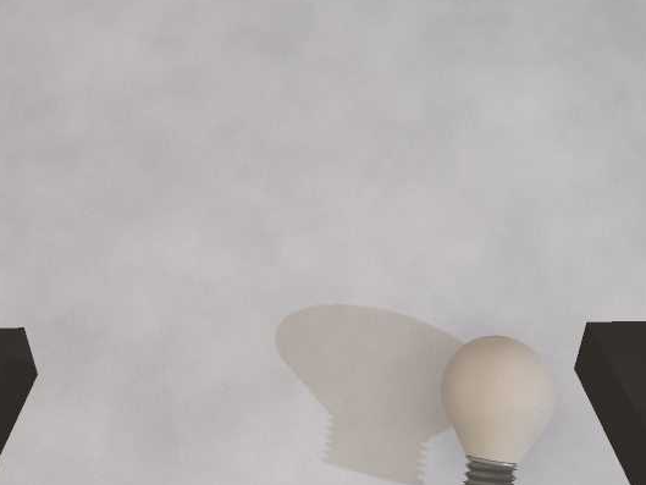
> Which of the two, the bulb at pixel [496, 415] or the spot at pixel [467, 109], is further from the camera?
The spot at pixel [467, 109] is deeper.
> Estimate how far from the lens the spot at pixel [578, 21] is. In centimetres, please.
The depth is 28 centimetres.
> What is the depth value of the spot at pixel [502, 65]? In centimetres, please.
Approximately 27 centimetres.
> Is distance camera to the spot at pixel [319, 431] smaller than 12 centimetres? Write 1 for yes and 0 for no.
0
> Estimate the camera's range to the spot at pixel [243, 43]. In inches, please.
Roughly 11 inches.
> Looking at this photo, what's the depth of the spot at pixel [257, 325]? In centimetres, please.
That's 25 centimetres.
